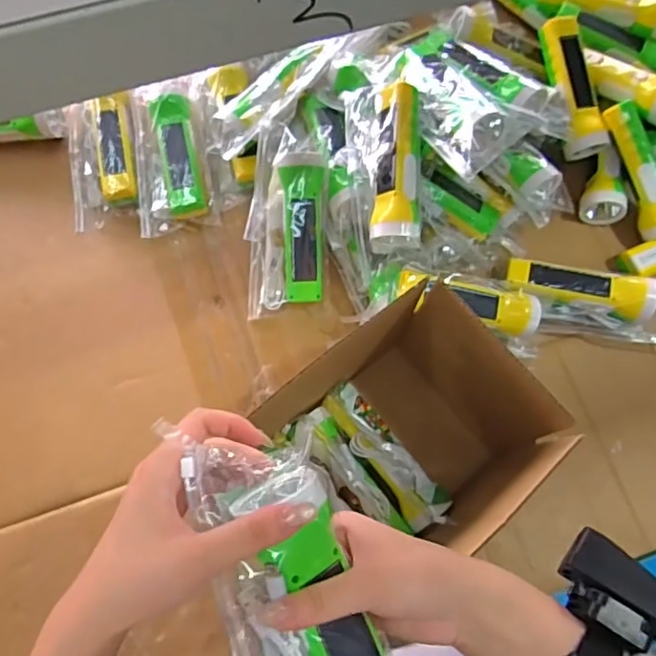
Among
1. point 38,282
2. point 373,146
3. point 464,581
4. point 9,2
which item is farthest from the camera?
point 38,282

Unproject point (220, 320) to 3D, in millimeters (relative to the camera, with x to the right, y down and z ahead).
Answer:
(-128, -9, 689)

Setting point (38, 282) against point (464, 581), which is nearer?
point (464, 581)

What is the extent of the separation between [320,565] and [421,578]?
5.5 cm

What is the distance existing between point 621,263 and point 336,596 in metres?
0.612

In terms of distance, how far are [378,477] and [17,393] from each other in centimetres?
42.6

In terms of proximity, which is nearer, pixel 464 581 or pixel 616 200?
pixel 464 581

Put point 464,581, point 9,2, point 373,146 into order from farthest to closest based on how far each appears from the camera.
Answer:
point 373,146
point 464,581
point 9,2

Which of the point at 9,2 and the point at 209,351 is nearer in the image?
the point at 9,2

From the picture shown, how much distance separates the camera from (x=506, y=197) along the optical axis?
0.693 meters

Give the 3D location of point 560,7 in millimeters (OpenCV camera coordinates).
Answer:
(301, -416, 787)

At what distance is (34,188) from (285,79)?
0.347 m

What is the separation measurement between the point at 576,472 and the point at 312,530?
43.1cm

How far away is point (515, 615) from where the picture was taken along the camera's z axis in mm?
314

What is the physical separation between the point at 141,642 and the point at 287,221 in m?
0.471

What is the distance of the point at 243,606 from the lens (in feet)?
0.996

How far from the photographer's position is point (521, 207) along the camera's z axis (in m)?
0.686

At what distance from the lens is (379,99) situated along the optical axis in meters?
0.639

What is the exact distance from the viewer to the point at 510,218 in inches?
27.54

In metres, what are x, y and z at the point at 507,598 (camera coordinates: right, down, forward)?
(0.098, 0.148, 0.317)

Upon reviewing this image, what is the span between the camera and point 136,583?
28.4cm

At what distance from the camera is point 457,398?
0.629 metres

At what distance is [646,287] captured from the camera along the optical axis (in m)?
0.673
